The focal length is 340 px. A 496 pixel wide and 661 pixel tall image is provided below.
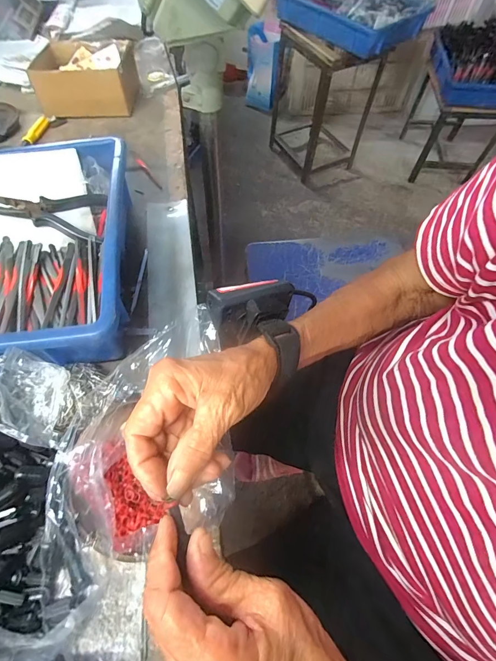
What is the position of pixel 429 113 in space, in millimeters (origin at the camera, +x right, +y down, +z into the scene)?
(767, -934, 1480)

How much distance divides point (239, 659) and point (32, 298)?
0.31 meters

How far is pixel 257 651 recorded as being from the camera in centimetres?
15.2

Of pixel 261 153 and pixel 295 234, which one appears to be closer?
pixel 295 234

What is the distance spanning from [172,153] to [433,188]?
132.6cm

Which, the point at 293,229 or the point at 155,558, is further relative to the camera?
the point at 293,229

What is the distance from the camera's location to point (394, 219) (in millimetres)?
1361

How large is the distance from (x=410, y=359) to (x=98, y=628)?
29.2cm

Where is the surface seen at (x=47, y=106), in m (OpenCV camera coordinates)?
(-0.331, -0.371, 0.518)

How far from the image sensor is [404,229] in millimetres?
1327

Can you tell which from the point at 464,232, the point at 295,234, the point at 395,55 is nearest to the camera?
the point at 464,232

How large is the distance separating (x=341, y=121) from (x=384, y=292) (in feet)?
5.71

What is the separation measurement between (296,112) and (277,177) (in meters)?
0.49

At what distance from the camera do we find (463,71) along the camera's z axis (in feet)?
3.68

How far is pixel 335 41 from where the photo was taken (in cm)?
104.9

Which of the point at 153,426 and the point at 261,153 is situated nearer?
the point at 153,426

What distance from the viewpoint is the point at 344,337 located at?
30.5 centimetres

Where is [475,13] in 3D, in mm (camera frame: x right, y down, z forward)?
(912, -1292, 1399)

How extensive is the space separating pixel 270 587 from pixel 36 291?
30.3 centimetres

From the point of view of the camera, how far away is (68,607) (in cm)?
23.1

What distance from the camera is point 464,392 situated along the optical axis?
0.23m

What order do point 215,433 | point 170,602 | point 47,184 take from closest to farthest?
1. point 170,602
2. point 215,433
3. point 47,184

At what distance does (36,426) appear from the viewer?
10.33 inches
